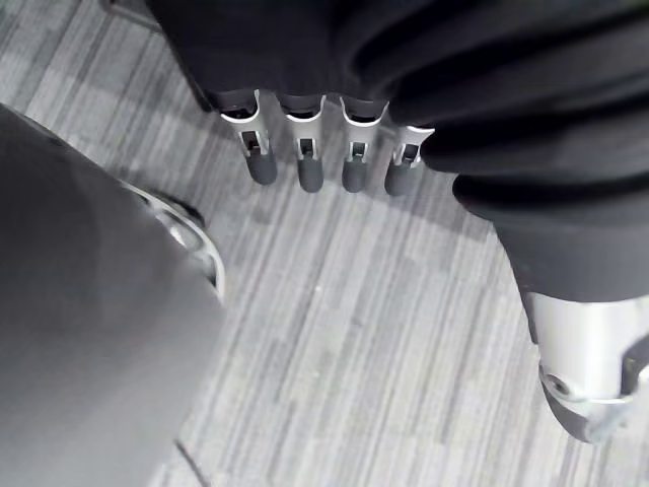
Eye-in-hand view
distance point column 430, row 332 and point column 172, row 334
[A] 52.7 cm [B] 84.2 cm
[A] 52.7 cm
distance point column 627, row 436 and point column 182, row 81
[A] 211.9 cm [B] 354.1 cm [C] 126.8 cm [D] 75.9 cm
[C] 126.8 cm
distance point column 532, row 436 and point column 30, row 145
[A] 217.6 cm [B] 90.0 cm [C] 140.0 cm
[B] 90.0 cm
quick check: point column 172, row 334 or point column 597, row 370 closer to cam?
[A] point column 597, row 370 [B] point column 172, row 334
[A] point column 597, row 370
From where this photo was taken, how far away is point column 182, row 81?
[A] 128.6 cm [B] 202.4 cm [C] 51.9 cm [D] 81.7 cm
[C] 51.9 cm
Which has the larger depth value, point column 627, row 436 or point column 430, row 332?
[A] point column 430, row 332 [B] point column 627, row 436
[B] point column 627, row 436
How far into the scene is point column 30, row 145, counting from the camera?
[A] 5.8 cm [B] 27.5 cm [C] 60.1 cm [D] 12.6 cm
[D] 12.6 cm
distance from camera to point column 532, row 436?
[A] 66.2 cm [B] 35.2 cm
[A] 66.2 cm
